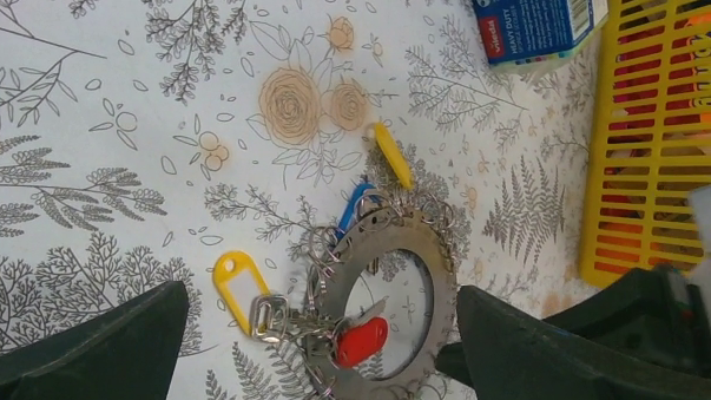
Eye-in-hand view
Which side should I shove the yellow tag @ column 235, row 269 from, right or left, so it slides out of the frame across the more distant side edge?
left
If the photo were rotated 180 degrees, which side of the yellow tag @ column 235, row 269 would the red key @ column 361, row 342 be on, right or left?
left
